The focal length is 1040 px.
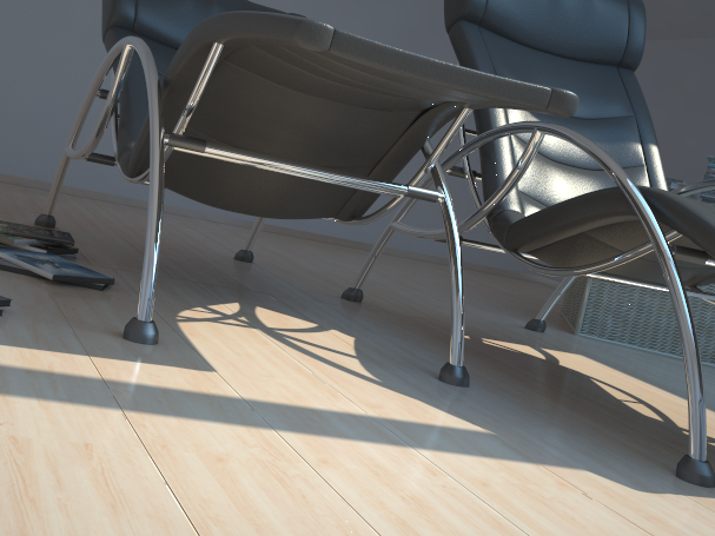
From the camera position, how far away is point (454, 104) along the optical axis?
2.51m

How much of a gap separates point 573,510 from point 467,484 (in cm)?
17

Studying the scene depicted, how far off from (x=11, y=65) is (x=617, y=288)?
3065 mm

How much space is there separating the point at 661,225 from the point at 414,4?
3622 mm

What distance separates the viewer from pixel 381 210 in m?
2.84

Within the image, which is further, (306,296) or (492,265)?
(492,265)

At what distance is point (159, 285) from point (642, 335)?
198 cm

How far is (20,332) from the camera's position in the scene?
2.00 meters

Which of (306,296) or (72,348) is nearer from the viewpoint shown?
(72,348)

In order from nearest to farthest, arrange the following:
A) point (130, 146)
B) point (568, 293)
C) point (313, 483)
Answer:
1. point (313, 483)
2. point (130, 146)
3. point (568, 293)

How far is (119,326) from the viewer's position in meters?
2.27

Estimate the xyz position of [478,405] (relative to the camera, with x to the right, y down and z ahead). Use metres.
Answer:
(0.26, 0.30, 2.30)

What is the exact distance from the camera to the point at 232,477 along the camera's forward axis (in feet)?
4.72

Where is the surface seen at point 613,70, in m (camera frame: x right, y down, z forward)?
(0.87, -0.67, 3.53)

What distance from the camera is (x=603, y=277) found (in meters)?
2.61

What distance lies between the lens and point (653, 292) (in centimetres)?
401

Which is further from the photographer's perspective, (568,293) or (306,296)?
(568,293)

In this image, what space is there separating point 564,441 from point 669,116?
12.7ft

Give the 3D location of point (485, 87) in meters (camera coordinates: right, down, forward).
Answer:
(0.25, -0.35, 2.01)

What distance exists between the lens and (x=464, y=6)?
327 cm

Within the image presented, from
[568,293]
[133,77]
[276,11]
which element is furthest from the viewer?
[568,293]

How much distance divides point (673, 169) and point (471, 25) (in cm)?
259

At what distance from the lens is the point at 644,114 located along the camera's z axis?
3425 mm
